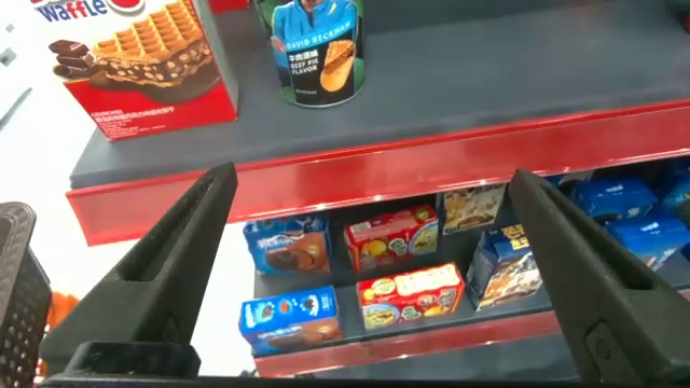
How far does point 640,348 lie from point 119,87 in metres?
0.259

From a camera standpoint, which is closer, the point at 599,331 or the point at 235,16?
the point at 599,331

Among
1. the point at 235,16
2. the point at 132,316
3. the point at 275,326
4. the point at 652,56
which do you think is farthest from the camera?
the point at 275,326

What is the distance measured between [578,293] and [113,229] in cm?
25.2

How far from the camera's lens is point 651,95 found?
0.757 feet

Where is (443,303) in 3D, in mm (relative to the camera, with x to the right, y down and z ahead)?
(145, 154, 515)

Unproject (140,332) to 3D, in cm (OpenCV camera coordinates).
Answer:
(-4.0, 2.6, 6.8)

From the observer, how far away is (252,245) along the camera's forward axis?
570 mm

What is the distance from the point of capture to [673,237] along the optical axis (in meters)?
0.478

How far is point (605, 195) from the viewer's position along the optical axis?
0.530 meters

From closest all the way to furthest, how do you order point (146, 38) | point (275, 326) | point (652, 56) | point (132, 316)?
point (132, 316), point (146, 38), point (652, 56), point (275, 326)

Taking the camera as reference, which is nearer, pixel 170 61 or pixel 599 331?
pixel 599 331

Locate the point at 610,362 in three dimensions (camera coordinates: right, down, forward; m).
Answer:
(0.058, 0.036, 0.076)

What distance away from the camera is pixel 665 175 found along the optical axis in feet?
1.919

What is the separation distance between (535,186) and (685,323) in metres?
0.051

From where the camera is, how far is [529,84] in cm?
24.6

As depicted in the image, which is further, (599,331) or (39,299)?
(39,299)

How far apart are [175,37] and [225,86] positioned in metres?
0.040

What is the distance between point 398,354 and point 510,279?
0.208 meters

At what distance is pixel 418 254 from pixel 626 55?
1.372ft

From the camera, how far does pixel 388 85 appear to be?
25.7cm

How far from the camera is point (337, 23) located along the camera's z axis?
0.674 feet

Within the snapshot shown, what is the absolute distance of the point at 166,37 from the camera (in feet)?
0.632
